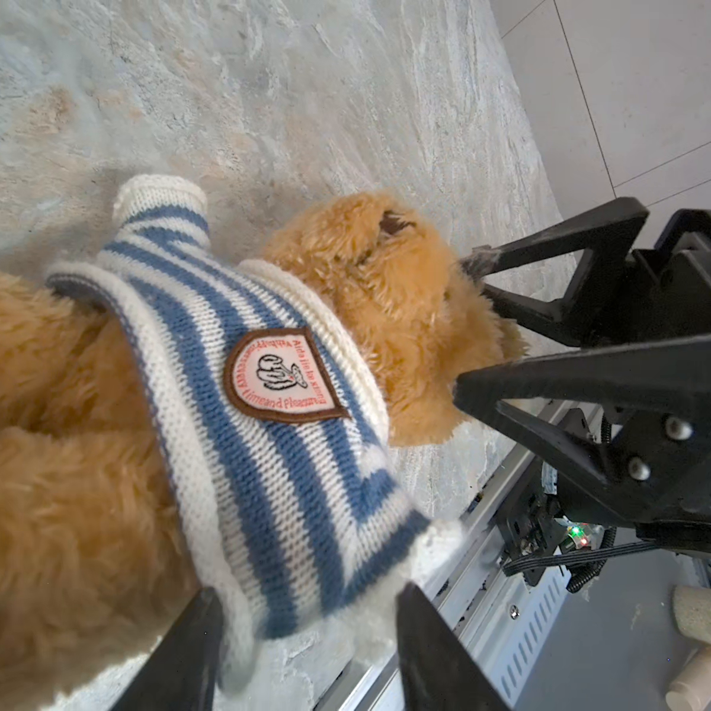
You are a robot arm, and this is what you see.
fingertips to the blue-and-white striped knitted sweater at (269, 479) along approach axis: 0.9 inches
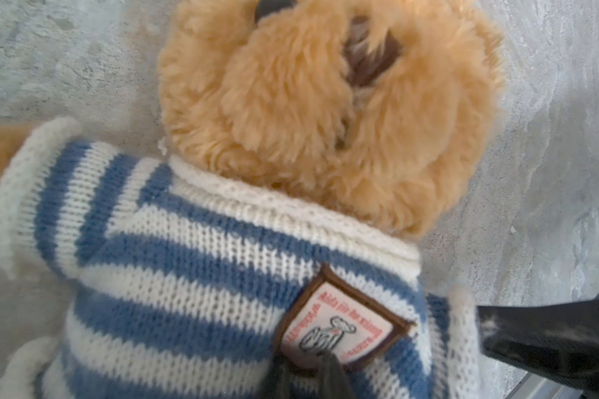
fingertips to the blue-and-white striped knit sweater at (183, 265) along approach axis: 0.4 inches
